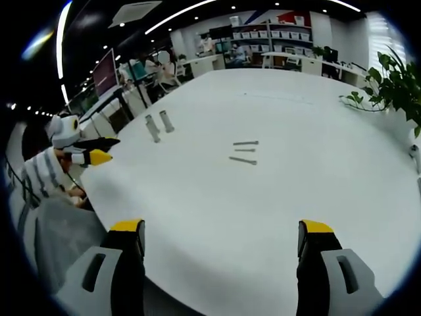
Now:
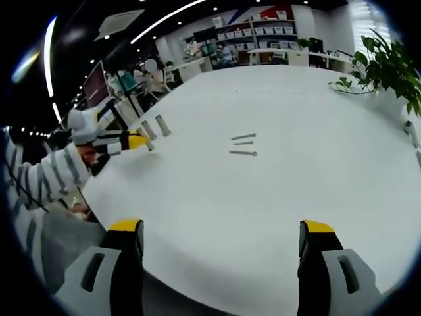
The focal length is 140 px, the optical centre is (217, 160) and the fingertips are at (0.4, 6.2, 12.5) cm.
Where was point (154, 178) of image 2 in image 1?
[153, 174]
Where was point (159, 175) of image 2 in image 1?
[159, 171]
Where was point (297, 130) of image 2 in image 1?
[301, 141]
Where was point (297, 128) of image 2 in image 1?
[301, 140]
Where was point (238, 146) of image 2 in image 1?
[239, 153]
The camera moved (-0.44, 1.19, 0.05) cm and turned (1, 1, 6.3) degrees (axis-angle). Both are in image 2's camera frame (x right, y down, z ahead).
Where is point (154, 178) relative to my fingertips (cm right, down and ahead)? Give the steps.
Match in image 1: (153, 174)
Lens distortion: small
With the camera's turn undone = (153, 174) rotated by (-1, -1, -6.3) degrees = (152, 184)
Disparity in y = 184 - 178 = 6 px, too small to triangulate
Estimated depth ≈ 27.5 cm
Right of the camera ≈ -13.4 cm
Down from the camera ≈ 3.8 cm
Offset = (right, down, depth) - fingertips = (-13.4, 3.8, 27.5) - (0.4, 6.2, 12.5) = (-13.8, -2.4, 15.0) cm
Between the fingers? no
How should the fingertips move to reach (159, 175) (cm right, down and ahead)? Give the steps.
Match in image 1: (159, 171)
Lens distortion: small
With the camera's turn undone = (159, 171) rotated by (-1, -1, -6.3) degrees = (158, 180)
Disparity in y = 180 - 175 = 5 px, too small to triangulate
Estimated depth ≈ 27.8 cm
Right of the camera ≈ -12.3 cm
Down from the camera ≈ 3.1 cm
Offset = (right, down, depth) - fingertips = (-12.3, 3.1, 27.8) - (0.4, 6.2, 12.5) = (-12.7, -3.1, 15.3) cm
Between the fingers? no
